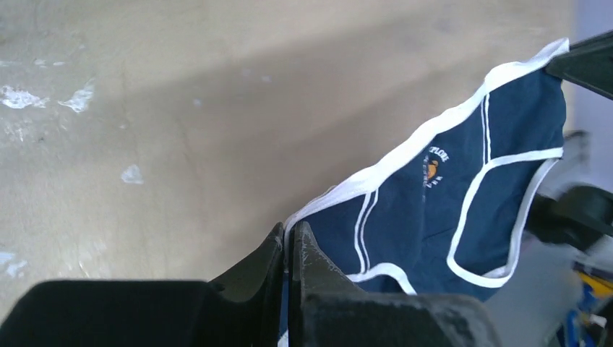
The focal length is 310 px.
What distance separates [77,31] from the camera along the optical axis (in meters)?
0.233

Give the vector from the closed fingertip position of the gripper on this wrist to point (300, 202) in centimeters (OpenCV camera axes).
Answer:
(-0.4, 0.4, 20.3)

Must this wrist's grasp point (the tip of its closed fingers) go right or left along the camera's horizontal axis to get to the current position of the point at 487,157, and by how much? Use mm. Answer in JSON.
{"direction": "right", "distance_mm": 150}

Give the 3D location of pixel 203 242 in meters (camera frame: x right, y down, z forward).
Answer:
(-0.106, 0.065, 0.304)

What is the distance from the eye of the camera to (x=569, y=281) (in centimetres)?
72.5

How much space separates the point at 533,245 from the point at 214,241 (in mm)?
627

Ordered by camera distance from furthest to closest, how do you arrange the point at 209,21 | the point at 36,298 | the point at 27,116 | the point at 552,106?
the point at 209,21 → the point at 552,106 → the point at 27,116 → the point at 36,298

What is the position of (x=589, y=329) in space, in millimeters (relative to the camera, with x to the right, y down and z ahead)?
(674, 369, 746)

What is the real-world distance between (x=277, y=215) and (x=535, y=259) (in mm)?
589

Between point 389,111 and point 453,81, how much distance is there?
127 millimetres

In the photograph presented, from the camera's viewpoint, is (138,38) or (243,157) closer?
(138,38)

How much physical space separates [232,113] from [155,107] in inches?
2.62

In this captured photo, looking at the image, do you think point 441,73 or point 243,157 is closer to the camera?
point 243,157

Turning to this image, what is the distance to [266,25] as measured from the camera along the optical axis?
0.984 ft

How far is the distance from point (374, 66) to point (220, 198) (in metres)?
0.234

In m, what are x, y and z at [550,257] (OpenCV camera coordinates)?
(0.516, 0.175, 0.661)

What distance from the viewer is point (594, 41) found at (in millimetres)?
222

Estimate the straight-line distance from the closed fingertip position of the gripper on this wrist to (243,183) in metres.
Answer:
0.178

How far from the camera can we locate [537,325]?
679 mm

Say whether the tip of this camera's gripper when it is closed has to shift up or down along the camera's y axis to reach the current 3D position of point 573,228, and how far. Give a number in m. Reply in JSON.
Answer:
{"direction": "down", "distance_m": 0.046}

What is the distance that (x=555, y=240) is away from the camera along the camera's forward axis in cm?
44.3

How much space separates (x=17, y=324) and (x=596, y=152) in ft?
2.885

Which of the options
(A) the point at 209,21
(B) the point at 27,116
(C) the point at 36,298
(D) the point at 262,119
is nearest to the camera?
(C) the point at 36,298

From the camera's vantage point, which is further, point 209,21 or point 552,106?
point 209,21

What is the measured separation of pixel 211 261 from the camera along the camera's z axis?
311 millimetres

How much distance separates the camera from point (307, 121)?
33.8cm

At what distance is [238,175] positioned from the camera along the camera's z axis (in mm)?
310
